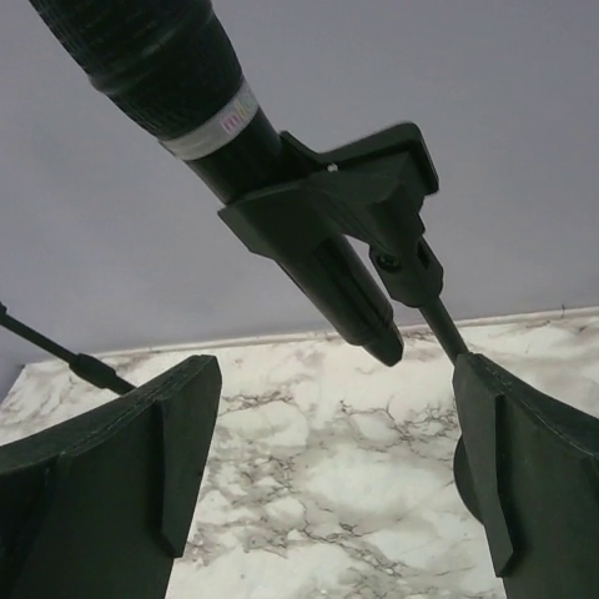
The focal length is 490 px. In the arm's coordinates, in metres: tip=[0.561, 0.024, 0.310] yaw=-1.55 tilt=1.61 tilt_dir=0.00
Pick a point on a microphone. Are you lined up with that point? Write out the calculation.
Microphone: pixel (160, 56)
Going straight down, the gripper lands at: (515, 581)
Error right in the image ≈ -0.019 m
Error up in the image ≈ 0.061 m
Image right, in the arm's axes = (cos(yaw), sin(yaw)) = (cos(-1.55), sin(-1.55)) = (0.021, -1.000)
Image up, in the arm's axes = (-sin(yaw), cos(yaw)) = (1.000, 0.021)
Move = error right * image right + error up * image up = -0.019 * (0.021, -1.000) + 0.061 * (1.000, 0.021) = (0.061, 0.020) m
Target = tip + move = (0.561, 0.024) + (0.061, 0.020) = (0.622, 0.044) m
Distance to move = sqrt(0.061^2 + 0.020^2) = 0.064 m
Lined up (within 0.02 m)? 0.064 >= 0.02, so no
